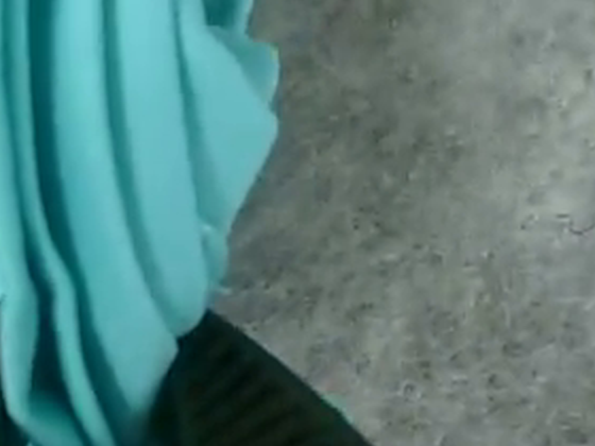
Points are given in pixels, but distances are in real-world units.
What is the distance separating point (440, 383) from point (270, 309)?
3.6 centimetres

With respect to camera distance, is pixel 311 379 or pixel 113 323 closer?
pixel 113 323

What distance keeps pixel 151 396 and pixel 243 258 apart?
0.058m

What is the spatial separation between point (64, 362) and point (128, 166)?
0.025 metres

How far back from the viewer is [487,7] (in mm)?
168

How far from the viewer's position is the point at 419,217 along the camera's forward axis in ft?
0.587

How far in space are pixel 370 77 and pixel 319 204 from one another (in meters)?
0.024

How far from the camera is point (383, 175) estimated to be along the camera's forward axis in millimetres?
175

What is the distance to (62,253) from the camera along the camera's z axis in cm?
11.7

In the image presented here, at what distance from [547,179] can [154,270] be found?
8.6cm

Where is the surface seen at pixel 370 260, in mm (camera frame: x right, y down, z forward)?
(13, 7, 180)

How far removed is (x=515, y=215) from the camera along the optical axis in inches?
7.14

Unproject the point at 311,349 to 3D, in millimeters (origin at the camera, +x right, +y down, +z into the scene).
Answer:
(2, 24, 184)

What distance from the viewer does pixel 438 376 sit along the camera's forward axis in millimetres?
190

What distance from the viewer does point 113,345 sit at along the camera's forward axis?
12.0 centimetres

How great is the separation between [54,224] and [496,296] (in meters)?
0.097

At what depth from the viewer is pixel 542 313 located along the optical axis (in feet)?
0.618

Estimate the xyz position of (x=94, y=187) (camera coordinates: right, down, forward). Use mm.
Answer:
(-24, -4, 115)

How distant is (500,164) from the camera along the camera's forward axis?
178 mm

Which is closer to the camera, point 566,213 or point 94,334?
point 94,334

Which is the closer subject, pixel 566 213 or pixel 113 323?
pixel 113 323
